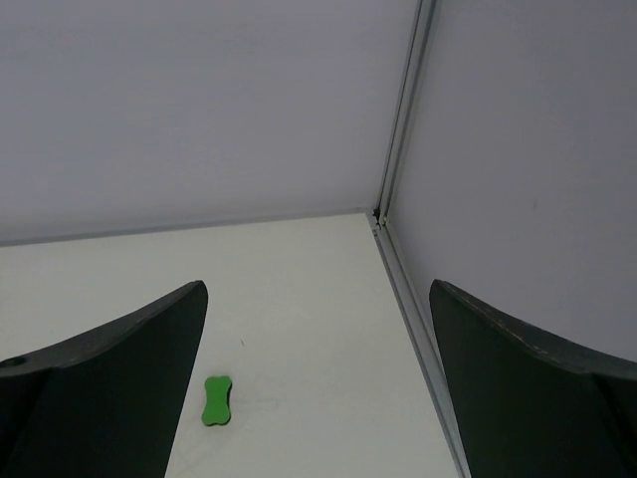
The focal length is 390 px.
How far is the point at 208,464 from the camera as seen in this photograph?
21.26 inches

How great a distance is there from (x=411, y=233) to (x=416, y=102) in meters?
0.256

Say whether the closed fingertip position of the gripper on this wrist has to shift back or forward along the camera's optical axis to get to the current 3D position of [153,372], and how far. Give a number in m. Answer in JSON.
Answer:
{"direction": "back", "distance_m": 0.044}

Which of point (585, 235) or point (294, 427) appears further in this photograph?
point (294, 427)

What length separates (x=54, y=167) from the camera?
0.732m

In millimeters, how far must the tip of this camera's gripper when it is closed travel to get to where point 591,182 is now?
350

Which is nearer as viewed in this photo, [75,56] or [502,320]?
[502,320]

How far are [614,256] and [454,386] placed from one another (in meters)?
0.325

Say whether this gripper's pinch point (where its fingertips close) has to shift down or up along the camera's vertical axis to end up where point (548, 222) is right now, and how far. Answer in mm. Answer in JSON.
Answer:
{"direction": "up", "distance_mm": 42}

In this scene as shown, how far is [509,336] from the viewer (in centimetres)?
9.0

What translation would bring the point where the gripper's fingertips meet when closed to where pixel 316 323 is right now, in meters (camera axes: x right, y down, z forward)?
(-0.005, 0.127, 0.562)

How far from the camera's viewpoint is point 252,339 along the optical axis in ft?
2.219

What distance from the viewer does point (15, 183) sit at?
2.437 ft

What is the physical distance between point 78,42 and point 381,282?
0.656 m

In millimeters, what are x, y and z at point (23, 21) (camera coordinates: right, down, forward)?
(-428, -322, 558)

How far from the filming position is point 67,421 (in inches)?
2.77

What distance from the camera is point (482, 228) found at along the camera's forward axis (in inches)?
21.76

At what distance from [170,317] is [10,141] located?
78.5 centimetres

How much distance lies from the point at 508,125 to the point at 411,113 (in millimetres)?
286

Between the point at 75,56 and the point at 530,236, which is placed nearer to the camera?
the point at 530,236

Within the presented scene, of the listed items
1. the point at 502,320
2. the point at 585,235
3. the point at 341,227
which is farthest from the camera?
the point at 341,227

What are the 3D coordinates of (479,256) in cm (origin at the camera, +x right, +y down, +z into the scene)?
(23.3, 1.8, 56.4)

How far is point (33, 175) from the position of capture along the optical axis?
0.737 meters

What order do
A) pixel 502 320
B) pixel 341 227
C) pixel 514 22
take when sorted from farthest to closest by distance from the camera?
1. pixel 341 227
2. pixel 514 22
3. pixel 502 320

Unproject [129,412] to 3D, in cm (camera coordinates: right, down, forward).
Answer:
(-4.6, 4.1, 9.3)

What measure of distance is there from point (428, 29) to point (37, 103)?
66.2 cm

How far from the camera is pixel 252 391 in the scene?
2.007 ft
